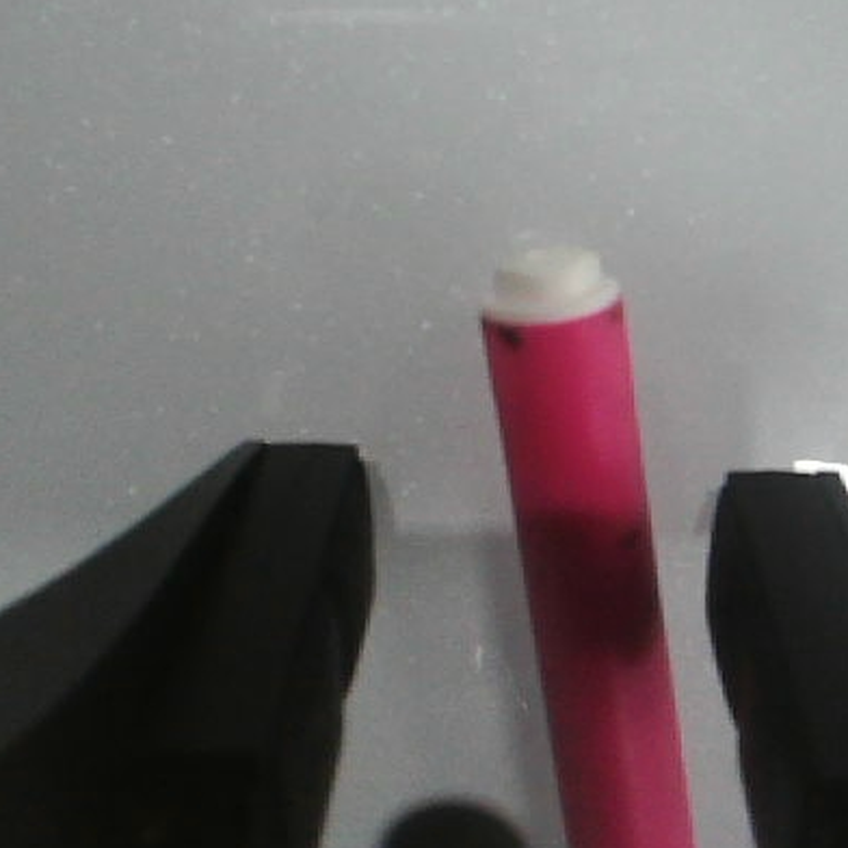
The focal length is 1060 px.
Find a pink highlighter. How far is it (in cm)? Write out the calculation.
Position in the image: (554, 314)
Edges: (524, 568), (652, 549)
Apparent size = sqrt((652 - 524)^2 + (568 - 549)^2) = 129 px
Physical size ≈ 1.4 cm
Depth = focal length * physical size / apparent size = 1060 * 1.4 / 129 = 11.5 cm
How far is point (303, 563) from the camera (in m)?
0.095
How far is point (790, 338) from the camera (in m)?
0.124
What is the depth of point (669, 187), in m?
0.119
